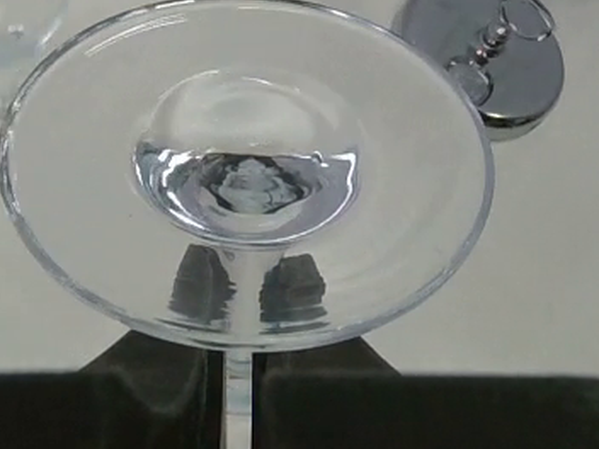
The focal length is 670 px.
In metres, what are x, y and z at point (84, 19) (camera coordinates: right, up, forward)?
(-0.153, 0.146, 0.462)

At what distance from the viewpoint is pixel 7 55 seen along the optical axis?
1.015ft

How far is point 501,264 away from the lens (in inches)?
18.94

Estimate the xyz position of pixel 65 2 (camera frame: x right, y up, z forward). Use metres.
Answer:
(-0.113, 0.107, 0.312)

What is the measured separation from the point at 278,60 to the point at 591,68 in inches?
20.62

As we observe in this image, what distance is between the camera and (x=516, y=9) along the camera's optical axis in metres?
0.541

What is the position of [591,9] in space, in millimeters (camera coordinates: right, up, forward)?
(268, 198, 597)

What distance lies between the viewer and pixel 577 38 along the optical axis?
0.579 metres

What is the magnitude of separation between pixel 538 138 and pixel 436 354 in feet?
0.665

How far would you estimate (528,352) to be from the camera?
463mm

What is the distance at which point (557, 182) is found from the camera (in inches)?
20.40

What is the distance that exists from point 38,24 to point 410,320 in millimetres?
290

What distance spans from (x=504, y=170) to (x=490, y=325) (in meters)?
0.122

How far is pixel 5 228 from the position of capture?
0.402 m

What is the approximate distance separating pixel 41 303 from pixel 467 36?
36.5cm

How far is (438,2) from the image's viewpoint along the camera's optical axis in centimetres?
52.4

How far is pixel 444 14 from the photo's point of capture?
0.521 m
